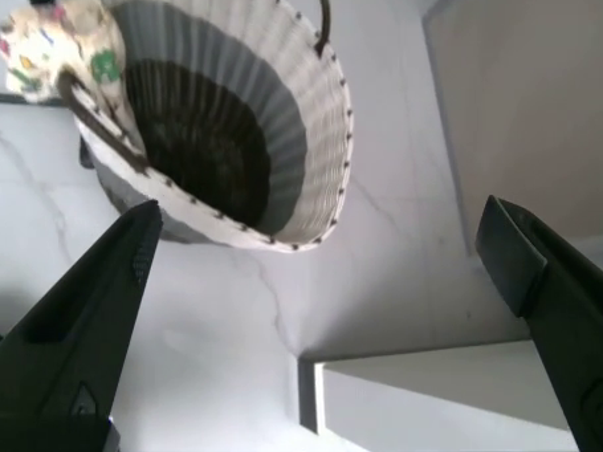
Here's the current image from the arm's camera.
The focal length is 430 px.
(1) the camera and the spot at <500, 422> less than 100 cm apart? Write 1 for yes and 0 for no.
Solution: 1
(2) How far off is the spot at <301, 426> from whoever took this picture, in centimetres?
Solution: 97.4 cm
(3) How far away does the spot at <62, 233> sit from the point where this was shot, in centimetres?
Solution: 84.3 cm
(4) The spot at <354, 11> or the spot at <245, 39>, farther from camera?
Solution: the spot at <354, 11>
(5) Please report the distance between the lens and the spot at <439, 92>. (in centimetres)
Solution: 134.1 cm
